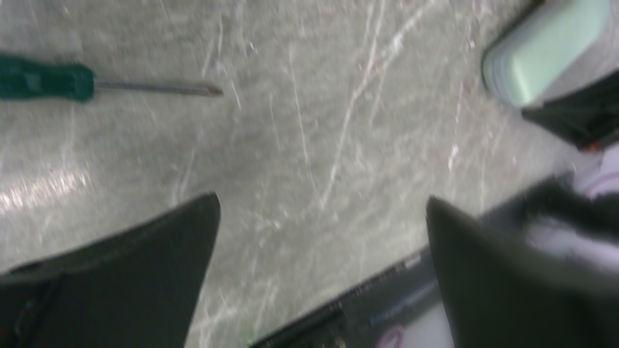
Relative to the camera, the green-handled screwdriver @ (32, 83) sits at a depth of 16.8 cm.
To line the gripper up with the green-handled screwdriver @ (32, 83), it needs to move 13.7 cm to the left.
